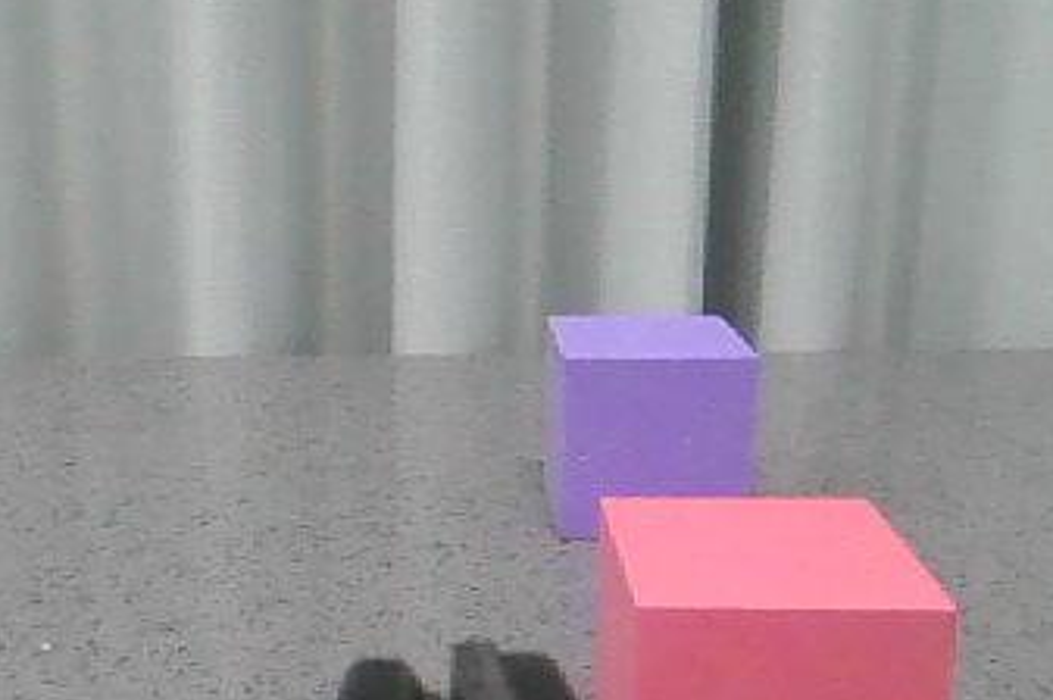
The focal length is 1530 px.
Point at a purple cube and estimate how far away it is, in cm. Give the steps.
Position in the image: (651, 398)
Edge pixels: (548, 426), (754, 426)
Apparent size = 754 - 548 = 206 px
Physical size ≈ 6.4 cm
Depth = focal length · physical size / apparent size = 1530 · 6.4 / 206 = 47.5 cm
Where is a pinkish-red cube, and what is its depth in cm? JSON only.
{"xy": [776, 632], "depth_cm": 28.6}
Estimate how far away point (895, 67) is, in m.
0.72
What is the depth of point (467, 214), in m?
0.71
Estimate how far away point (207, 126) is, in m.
0.69
